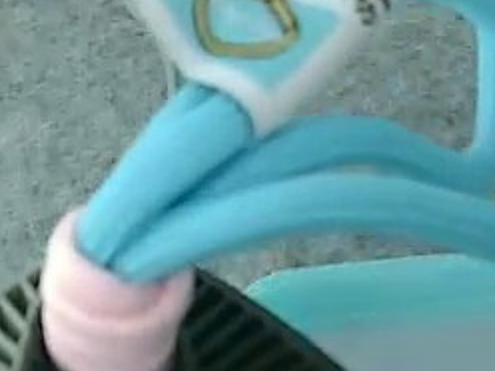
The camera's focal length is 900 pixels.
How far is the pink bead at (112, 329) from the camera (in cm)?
10.6
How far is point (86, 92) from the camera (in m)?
0.357
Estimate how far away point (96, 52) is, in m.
0.367
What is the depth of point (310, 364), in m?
0.102
